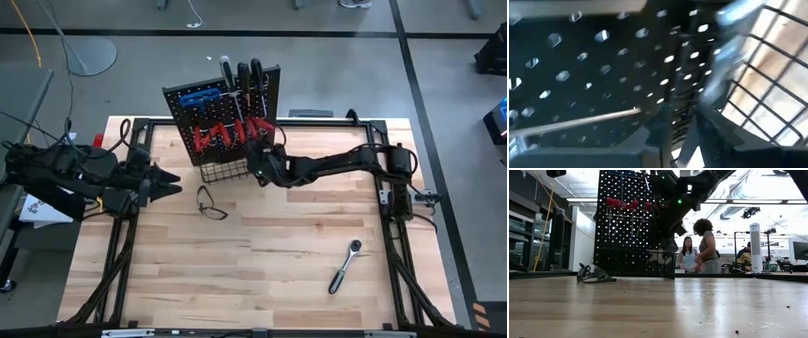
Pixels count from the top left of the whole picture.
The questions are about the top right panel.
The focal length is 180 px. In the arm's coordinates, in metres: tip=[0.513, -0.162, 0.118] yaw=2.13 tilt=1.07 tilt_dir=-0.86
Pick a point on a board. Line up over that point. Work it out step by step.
Board: pixel (587, 63)
Going straight down, the gripper lands at: (797, 69)
Gap right in the image ≈ -0.038 m
Gap up in the image ≈ 0.026 m
Image right, in the arm's axes = (cos(yaw), sin(yaw)) = (cos(2.13), sin(2.13)) = (-0.531, 0.848)
Image up, in the arm's axes = (-sin(yaw), cos(yaw)) = (-0.848, -0.531)
Move = gap right × image right + gap up × image up = -0.038 × (-0.531, 0.848) + 0.026 × (-0.848, -0.531) = (-0.002, -0.046) m
New position = tip + move = (0.513, -0.162) + (-0.002, -0.046) = (0.511, -0.208) m
Distance to move = √((-0.002)² + (-0.046)²) = 0.046 m
Lined up to begin with (within 0.02 m)? 0.046 ≥ 0.02, so no
